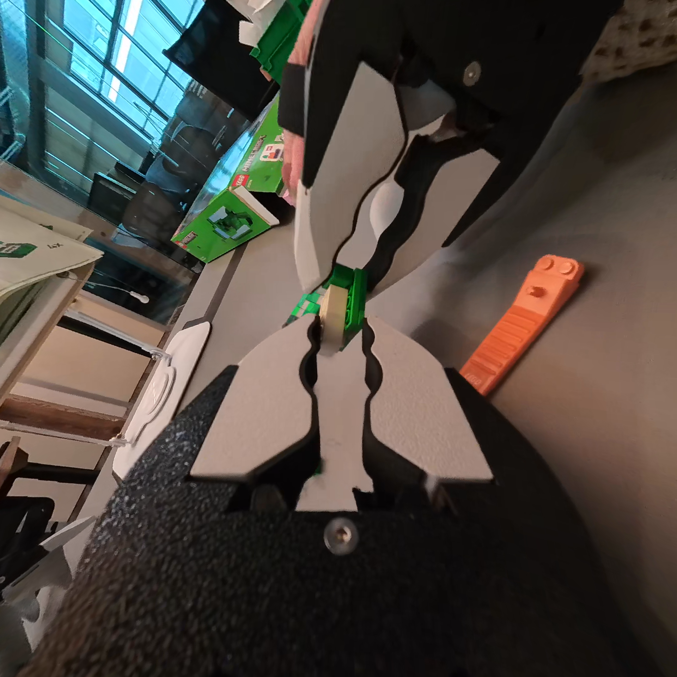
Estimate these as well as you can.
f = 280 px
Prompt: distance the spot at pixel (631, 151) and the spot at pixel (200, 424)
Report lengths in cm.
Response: About 21.0 cm

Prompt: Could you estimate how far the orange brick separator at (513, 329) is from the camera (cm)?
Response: About 12.5 cm

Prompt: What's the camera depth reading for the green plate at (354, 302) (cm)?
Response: About 13.2 cm

